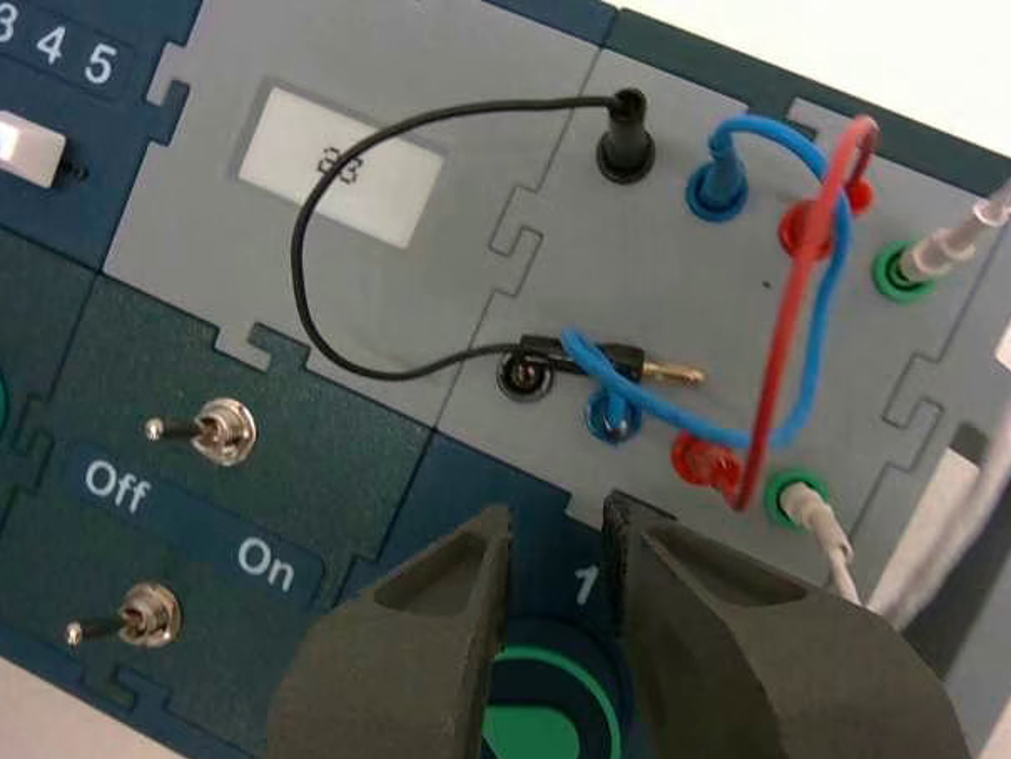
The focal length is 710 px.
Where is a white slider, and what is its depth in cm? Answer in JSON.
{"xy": [14, 142], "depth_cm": 17.3}
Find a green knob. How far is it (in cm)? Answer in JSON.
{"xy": [532, 738], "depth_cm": 15.4}
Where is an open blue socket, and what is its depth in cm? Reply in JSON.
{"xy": [612, 420], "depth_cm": 16.8}
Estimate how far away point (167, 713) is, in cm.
18.9
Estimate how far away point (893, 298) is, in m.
0.161
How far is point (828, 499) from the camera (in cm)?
16.4
